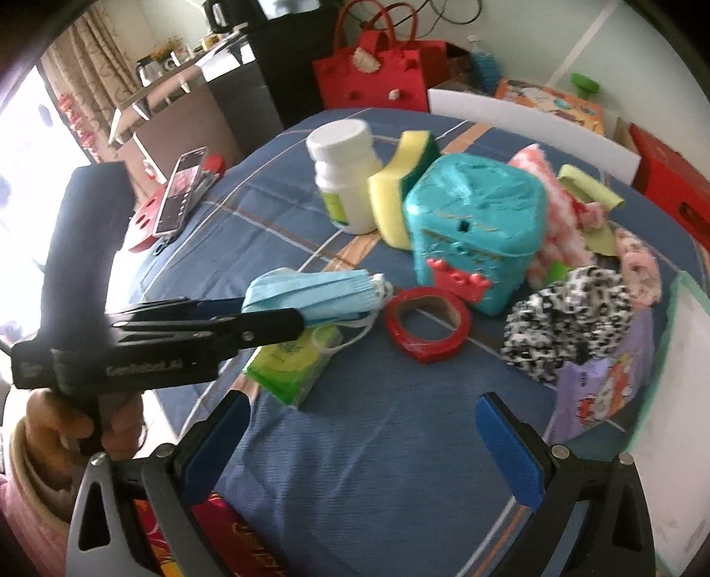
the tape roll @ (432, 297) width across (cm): 5.8
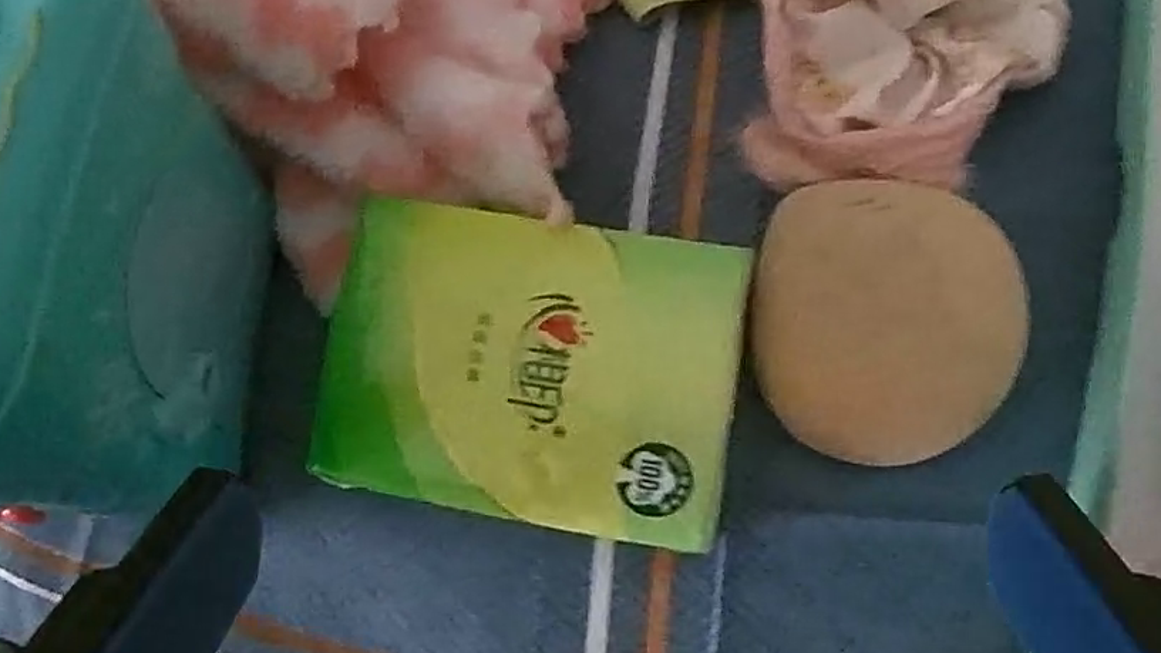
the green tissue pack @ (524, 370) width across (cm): 4.4
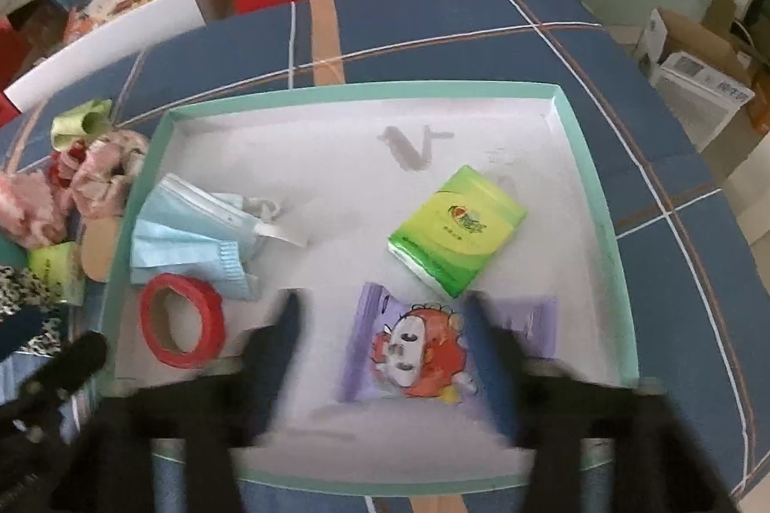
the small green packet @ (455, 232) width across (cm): 4.5
